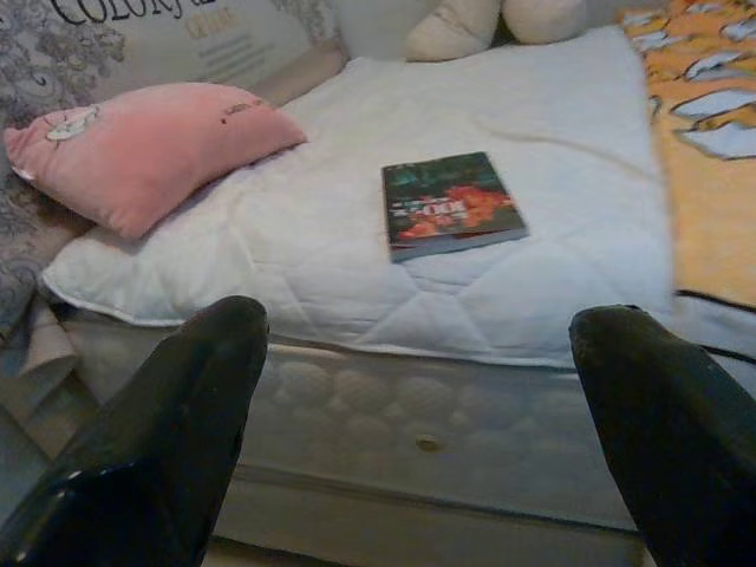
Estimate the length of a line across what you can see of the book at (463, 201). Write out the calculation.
Real span ≈ 14.2 cm
Opposite edges: (385, 216), (508, 193)
Span in the image = √((508 - 385)² + (216 - 193)²) = 125 px
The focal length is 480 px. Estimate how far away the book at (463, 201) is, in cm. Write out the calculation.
Depth = focal length · real span / span in the image = 480 · 14.2 / 125 = 54.5 cm
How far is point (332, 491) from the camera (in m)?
0.65
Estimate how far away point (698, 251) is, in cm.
41.5
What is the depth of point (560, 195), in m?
0.53
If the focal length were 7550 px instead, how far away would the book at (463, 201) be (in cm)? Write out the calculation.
Depth = focal length · real span / span in the image = 7550 · 14.2 / 125 = 857.7 cm
